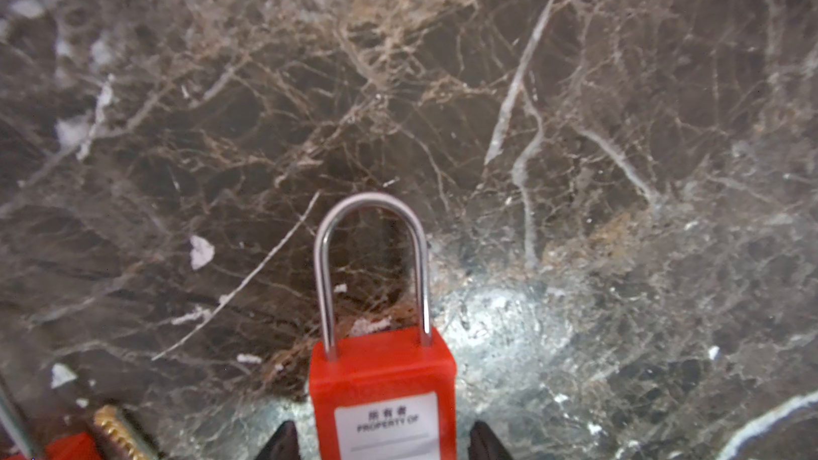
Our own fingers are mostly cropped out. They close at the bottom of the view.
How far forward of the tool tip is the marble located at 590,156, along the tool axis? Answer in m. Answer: 0.041 meters
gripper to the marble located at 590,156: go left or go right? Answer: Right
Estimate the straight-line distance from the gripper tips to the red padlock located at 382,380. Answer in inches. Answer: 0.8 inches
